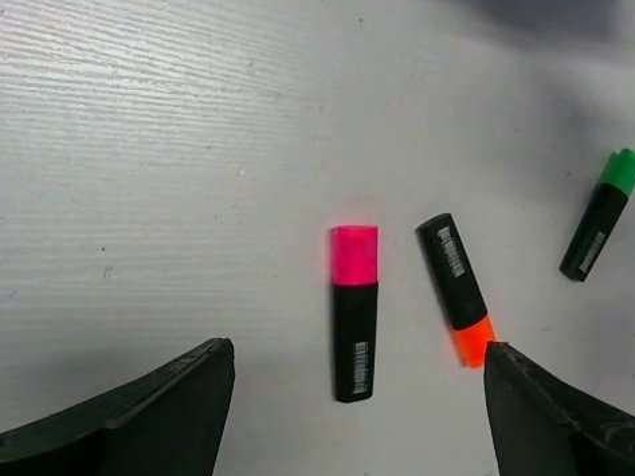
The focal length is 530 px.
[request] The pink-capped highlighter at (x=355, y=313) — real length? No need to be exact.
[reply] about 10 cm
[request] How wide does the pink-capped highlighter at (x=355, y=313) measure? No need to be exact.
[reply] about 3 cm
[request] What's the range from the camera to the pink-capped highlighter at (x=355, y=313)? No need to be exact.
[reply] about 30 cm
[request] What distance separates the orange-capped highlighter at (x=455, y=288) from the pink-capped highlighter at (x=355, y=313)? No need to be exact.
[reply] about 7 cm
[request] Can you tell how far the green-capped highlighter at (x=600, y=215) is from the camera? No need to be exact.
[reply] about 39 cm
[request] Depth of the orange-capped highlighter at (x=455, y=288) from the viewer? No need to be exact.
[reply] about 34 cm
